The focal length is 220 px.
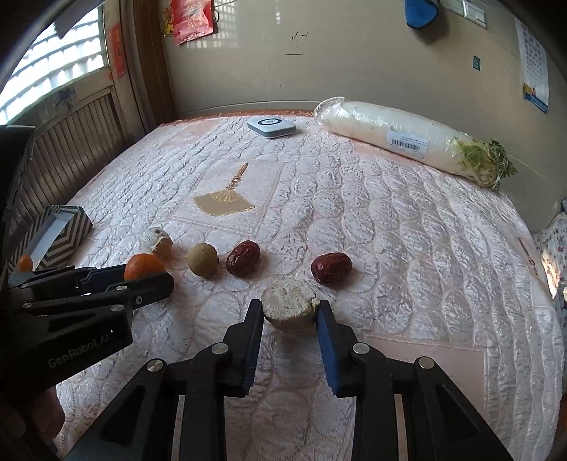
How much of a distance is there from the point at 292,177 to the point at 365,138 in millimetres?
145

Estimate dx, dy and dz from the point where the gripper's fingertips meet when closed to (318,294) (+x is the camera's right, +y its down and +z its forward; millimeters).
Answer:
(22, -8, 15)

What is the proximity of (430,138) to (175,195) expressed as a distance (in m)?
0.34

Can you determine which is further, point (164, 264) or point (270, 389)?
point (164, 264)

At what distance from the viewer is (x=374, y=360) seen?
6.9 cm

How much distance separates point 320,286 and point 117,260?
19.6 centimetres

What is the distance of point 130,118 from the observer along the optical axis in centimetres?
48.7

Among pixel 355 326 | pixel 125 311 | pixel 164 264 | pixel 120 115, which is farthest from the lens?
pixel 120 115

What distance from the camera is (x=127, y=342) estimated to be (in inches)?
2.83

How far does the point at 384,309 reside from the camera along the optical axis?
0.13 meters

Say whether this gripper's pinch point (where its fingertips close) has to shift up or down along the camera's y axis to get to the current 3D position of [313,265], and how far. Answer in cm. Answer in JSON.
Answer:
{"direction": "up", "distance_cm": 2.8}

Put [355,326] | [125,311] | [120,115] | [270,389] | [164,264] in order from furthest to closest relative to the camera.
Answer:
[120,115], [164,264], [355,326], [270,389], [125,311]

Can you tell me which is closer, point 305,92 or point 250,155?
point 250,155

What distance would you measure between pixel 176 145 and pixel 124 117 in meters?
0.39

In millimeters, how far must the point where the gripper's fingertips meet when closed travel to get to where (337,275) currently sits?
41

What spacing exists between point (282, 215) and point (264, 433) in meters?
0.17

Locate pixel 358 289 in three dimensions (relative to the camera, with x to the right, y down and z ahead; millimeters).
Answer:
(51, 26, 144)

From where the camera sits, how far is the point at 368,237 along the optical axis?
0.17 meters

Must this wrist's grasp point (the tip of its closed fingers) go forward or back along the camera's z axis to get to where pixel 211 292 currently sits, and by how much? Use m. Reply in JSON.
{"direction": "forward", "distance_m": 0.020}

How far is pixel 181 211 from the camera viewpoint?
0.697 ft

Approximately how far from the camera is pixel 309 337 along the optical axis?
126mm

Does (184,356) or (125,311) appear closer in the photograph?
(125,311)

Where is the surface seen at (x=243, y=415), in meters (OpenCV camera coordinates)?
(-0.023, 0.091, 0.096)

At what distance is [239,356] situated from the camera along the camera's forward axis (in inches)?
3.00

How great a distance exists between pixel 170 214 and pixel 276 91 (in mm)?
569

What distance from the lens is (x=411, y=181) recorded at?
227 mm

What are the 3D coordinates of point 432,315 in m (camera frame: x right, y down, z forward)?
(0.104, 0.045, 0.124)
